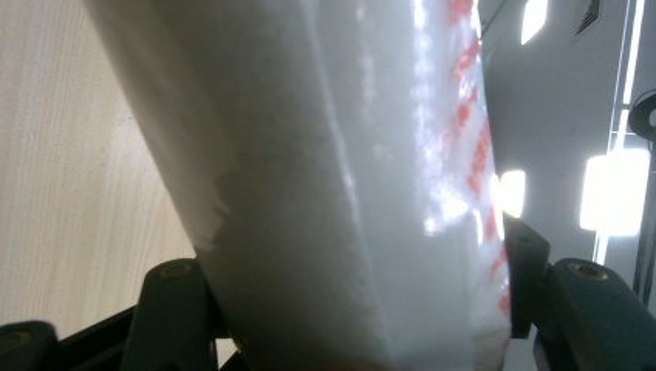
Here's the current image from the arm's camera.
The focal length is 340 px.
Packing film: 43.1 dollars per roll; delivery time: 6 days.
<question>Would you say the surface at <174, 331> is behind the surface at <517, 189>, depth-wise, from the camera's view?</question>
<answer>No</answer>
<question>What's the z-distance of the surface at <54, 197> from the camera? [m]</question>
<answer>0.173 meters or so.</answer>
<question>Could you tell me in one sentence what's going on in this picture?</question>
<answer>A pale object with a shiny, plastic-like surface and red markings is seen very close up between dark gripper fingers, with a light wood-grain surface on one side and a room with bright lights on the other.</answer>
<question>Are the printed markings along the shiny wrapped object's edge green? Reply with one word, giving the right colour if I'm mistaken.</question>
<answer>Red</answer>
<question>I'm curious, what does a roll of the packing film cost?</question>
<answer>43.1 dollars per roll</answer>
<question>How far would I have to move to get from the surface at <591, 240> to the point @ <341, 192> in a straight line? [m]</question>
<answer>My estimate is 2.942 meters.</answer>
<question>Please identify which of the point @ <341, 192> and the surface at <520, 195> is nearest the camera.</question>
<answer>The point @ <341, 192> is closest.</answer>
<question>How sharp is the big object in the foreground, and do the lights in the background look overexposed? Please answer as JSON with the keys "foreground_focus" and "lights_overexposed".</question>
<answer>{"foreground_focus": "blurry", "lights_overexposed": true}</answer>
